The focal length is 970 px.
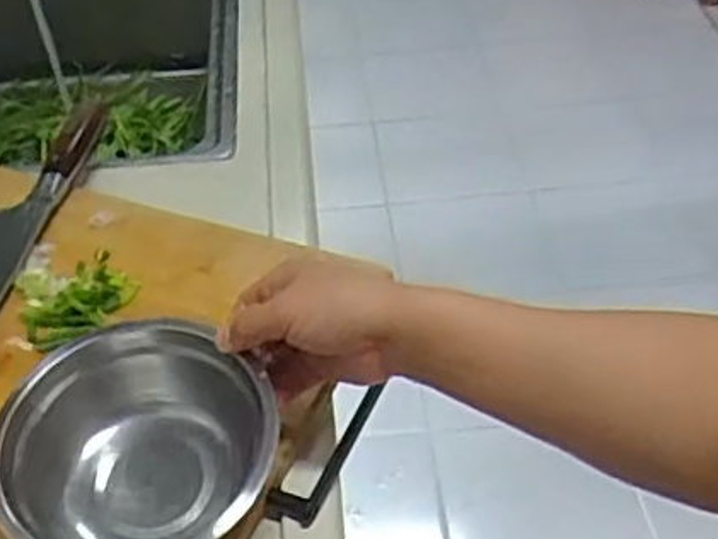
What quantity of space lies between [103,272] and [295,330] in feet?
0.741

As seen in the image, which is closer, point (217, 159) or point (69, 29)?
point (217, 159)

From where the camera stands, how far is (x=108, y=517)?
519mm

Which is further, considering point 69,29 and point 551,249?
point 551,249

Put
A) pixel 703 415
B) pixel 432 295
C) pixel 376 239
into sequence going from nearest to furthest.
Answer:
pixel 703 415 → pixel 432 295 → pixel 376 239

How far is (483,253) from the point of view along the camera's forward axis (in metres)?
1.994

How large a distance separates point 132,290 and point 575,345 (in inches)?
12.75

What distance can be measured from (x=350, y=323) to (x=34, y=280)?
28.5 cm

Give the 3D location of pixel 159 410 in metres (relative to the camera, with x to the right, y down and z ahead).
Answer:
(-0.115, 0.081, 0.550)

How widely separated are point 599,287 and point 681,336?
5.111 ft

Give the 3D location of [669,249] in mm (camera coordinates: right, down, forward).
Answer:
(618, -38, 1981)

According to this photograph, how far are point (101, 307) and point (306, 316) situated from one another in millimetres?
211

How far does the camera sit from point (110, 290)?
64.9 cm

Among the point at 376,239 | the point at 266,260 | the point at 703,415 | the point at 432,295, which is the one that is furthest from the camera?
the point at 376,239

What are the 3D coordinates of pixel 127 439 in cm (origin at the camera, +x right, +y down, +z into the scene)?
(-13.3, 9.7, 54.5)

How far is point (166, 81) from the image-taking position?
121.1 cm

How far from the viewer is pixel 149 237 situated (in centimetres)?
68.7

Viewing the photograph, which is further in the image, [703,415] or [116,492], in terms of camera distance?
[116,492]

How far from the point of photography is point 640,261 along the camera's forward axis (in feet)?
6.490

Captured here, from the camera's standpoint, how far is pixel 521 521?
1442mm

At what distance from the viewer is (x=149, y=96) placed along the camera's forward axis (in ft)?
3.894

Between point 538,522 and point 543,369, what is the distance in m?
1.047

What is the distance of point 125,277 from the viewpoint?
0.659 metres
